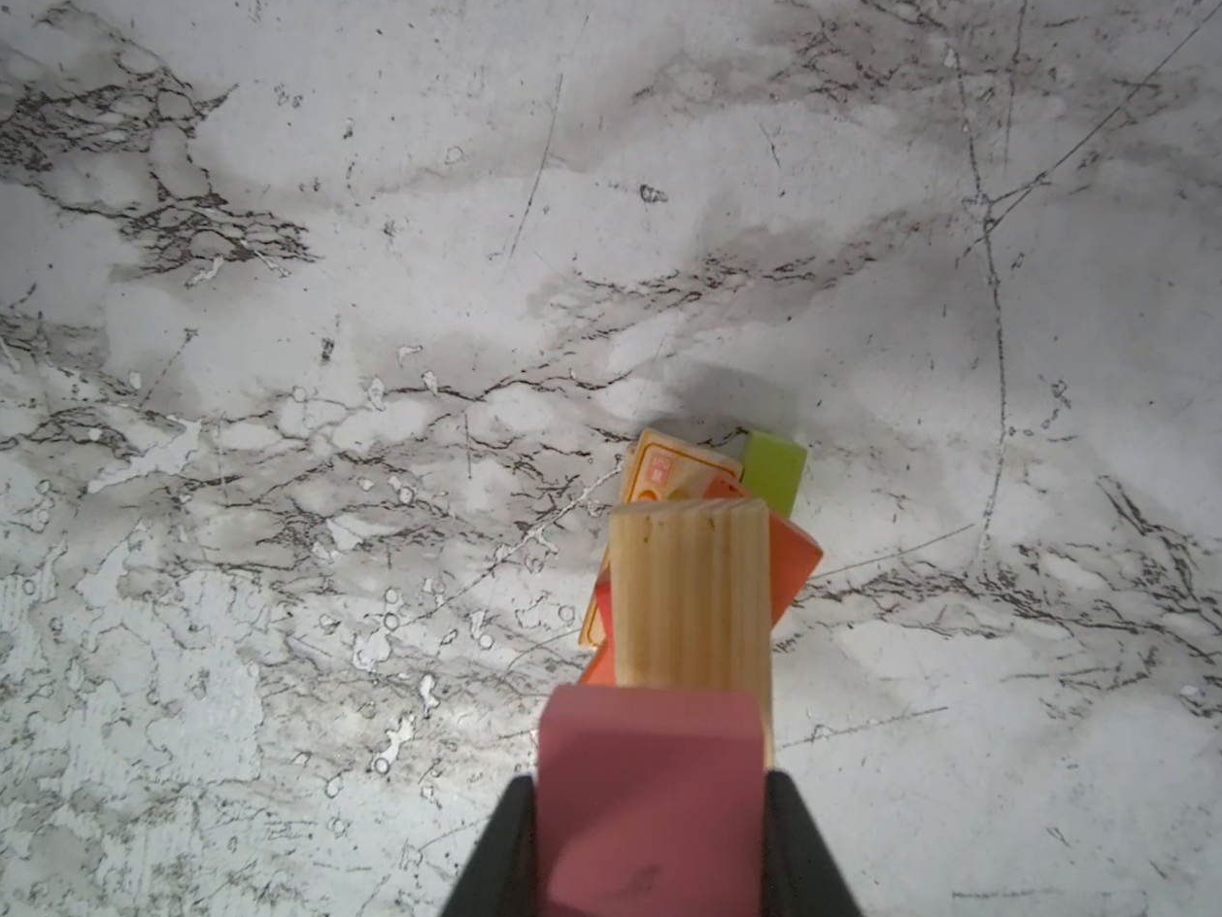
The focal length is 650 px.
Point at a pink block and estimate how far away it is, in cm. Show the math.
Pixel: (654, 772)
Edges: (537, 816), (760, 824)
Span in the image = sqrt((760 - 537)^2 + (824 - 816)^2) = 223 px
Real span ≈ 2.9 cm
Depth = focal length * real span / span in the image = 650 * 2.9 / 223 = 8.5 cm
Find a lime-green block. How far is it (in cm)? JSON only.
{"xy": [776, 457], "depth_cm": 17.3}
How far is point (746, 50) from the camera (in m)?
0.196
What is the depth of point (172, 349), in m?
0.220
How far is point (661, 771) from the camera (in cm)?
8.5
